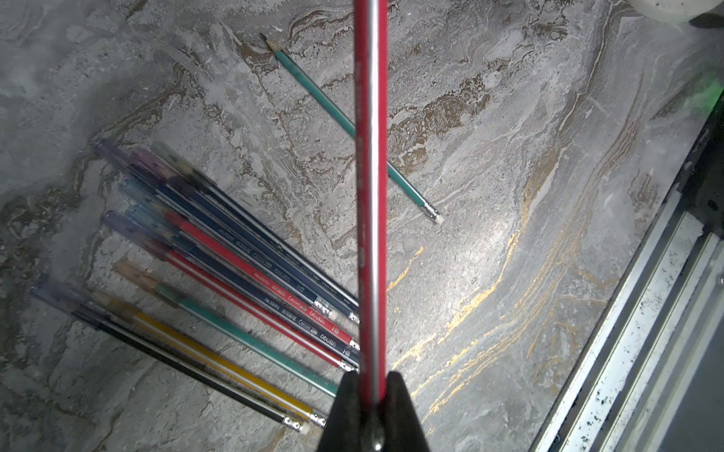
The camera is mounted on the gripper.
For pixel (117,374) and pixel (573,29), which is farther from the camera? pixel (573,29)
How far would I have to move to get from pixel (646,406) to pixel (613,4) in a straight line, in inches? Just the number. 12.4
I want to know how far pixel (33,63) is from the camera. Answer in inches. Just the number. 8.4
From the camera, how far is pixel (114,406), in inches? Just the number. 8.2
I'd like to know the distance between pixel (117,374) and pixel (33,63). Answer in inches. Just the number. 8.2
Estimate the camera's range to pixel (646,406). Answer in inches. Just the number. 8.9
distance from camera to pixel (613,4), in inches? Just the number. 9.6
